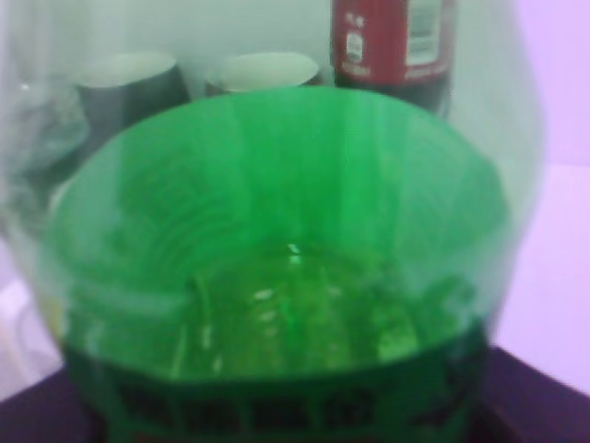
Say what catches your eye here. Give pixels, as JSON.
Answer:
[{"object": "sprite", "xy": [277, 277]}]

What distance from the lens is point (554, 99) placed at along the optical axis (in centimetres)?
39.3
